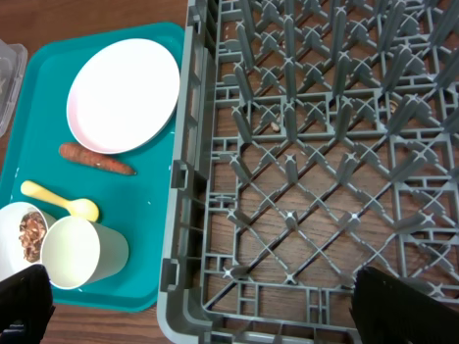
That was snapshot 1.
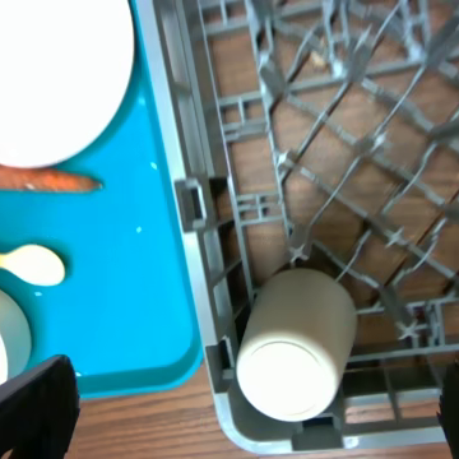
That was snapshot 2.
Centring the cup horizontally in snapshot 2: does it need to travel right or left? left
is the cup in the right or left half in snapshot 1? left
